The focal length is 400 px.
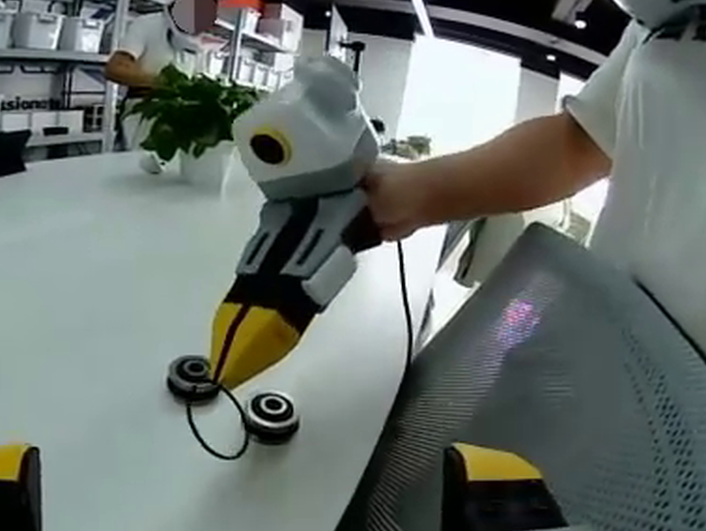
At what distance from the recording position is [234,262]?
54.0 cm

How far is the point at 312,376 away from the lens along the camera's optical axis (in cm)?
34.6

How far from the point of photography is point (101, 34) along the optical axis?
6.175 ft

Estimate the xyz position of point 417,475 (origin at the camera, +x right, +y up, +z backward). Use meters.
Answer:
(0.054, -0.148, -0.253)

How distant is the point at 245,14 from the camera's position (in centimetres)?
333.8

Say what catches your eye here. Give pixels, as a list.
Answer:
- hanging ring (217, 423)
- mesh chair (544, 416)

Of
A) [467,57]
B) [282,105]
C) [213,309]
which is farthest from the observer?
[467,57]

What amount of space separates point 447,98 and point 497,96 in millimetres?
765

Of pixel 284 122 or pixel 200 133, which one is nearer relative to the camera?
pixel 284 122

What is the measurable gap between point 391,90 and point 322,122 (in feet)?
19.137

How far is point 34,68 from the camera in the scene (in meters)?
1.860

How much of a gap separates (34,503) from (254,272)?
182 millimetres

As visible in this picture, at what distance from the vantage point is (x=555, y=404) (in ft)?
0.627

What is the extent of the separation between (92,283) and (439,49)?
5971 mm

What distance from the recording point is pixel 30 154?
6.489ft

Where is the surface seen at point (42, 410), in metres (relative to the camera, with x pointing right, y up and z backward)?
(-0.215, -0.107, -0.201)

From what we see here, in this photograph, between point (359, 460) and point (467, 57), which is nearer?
point (359, 460)

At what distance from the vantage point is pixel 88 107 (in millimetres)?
2328
